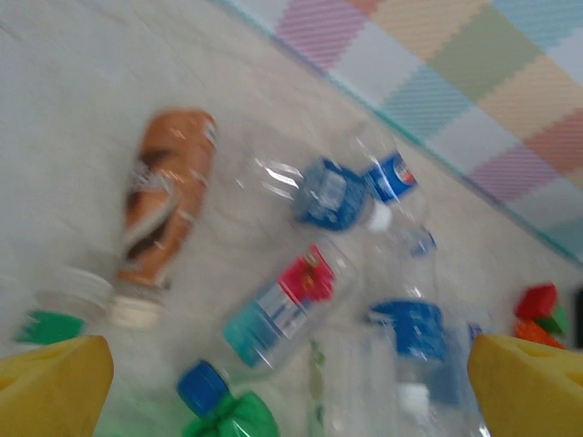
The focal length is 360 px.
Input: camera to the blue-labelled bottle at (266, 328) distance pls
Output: About 0.247m
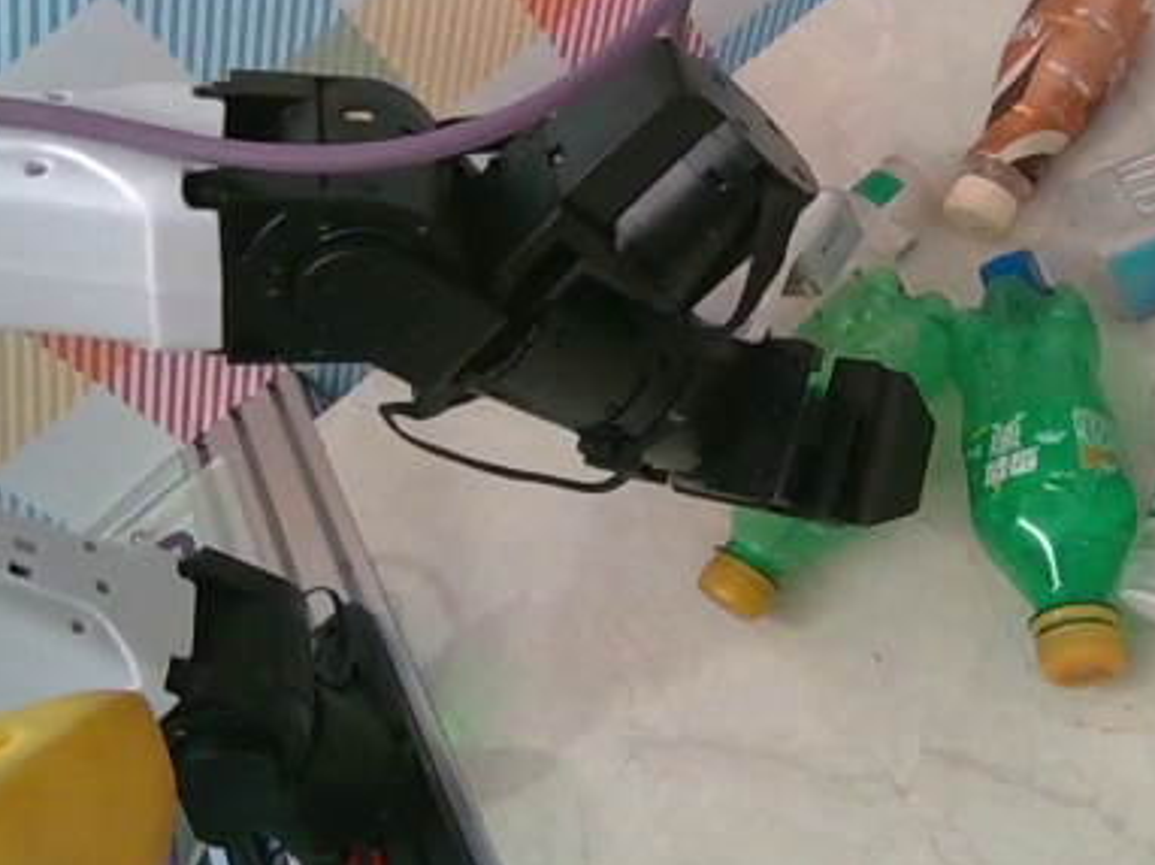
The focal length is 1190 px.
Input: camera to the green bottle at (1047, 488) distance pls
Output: About 0.428m
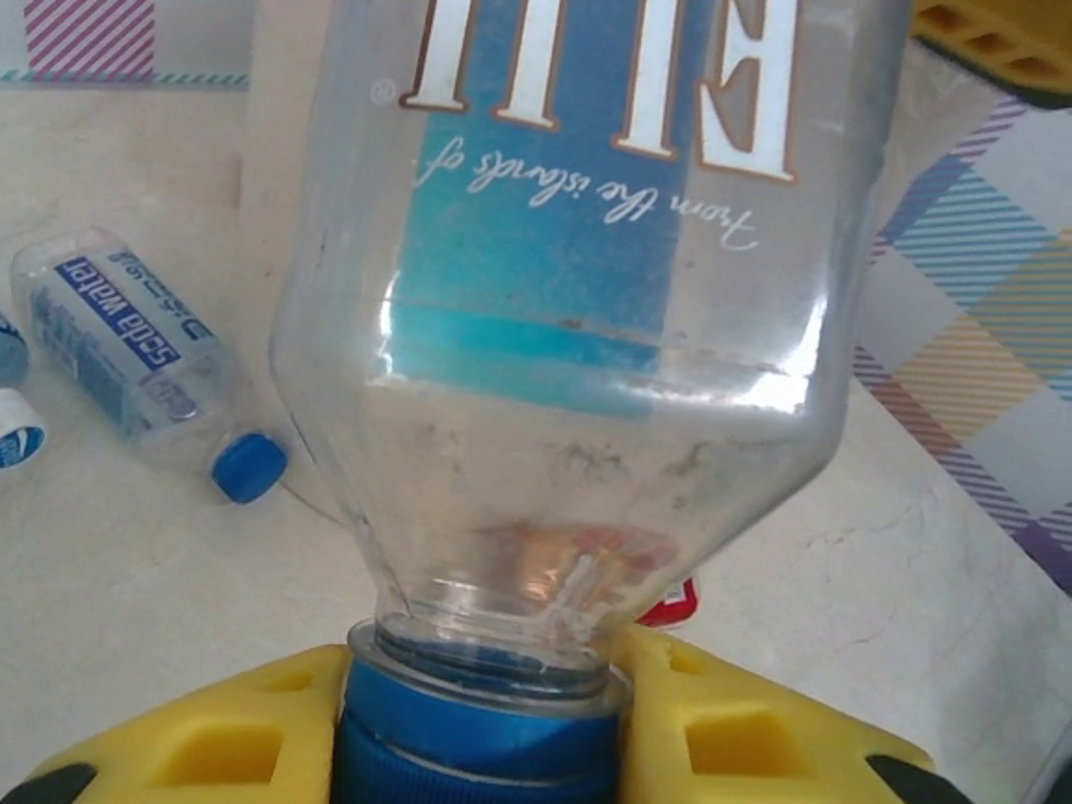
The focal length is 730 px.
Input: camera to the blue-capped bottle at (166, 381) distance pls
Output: About 0.331m
